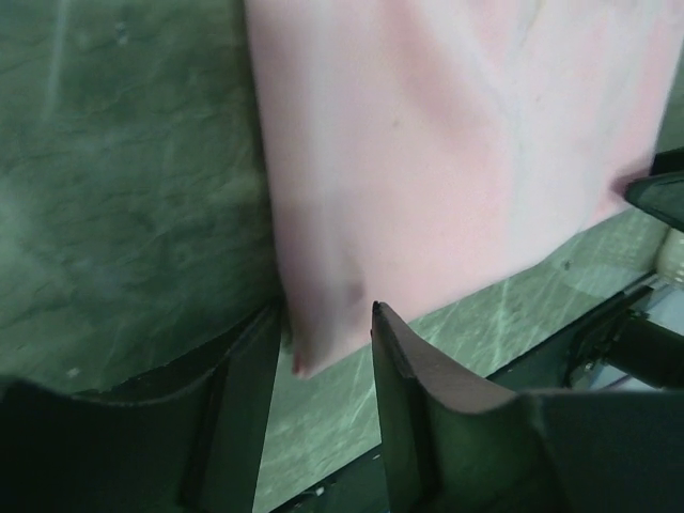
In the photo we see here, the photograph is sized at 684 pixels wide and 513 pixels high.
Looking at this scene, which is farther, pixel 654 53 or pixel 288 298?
pixel 654 53

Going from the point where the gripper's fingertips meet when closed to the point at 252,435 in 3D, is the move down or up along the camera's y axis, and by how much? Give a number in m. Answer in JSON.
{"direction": "down", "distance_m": 0.028}

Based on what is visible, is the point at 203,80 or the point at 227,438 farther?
the point at 203,80

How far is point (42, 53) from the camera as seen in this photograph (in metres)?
0.09

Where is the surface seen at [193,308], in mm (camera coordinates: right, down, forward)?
(-46, 16, 132)

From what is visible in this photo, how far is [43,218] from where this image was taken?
9.7cm

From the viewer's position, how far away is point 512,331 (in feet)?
1.00

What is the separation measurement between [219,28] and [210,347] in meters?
0.08

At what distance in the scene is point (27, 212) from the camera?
95 mm

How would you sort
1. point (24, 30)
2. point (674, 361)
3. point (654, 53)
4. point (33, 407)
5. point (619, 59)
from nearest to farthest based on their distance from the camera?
point (33, 407) → point (24, 30) → point (619, 59) → point (654, 53) → point (674, 361)

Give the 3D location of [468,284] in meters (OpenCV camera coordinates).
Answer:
(0.064, 0.013, 0.210)

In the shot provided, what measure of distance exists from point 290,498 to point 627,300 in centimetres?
43.7

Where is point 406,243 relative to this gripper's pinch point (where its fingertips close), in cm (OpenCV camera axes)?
(3.3, -2.4, 2.0)

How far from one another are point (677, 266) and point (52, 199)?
58.7 centimetres

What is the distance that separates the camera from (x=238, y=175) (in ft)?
0.41

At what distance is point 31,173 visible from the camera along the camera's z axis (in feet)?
0.30

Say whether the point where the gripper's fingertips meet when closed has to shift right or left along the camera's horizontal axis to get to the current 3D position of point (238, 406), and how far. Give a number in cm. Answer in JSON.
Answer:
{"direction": "left", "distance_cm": 1.7}

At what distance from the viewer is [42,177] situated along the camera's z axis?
9.4 cm

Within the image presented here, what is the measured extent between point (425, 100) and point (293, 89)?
0.175ft

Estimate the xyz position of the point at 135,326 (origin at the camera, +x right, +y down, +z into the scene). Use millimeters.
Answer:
(-60, 20, 122)

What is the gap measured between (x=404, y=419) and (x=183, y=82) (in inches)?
3.70

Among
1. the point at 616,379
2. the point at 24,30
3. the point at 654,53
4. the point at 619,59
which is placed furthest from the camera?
the point at 616,379

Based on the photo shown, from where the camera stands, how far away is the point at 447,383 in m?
0.08

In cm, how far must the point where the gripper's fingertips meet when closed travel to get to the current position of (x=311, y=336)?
1.3

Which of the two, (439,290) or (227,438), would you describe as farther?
(439,290)

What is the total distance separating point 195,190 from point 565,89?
7.26 inches

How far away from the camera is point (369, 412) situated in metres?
0.22
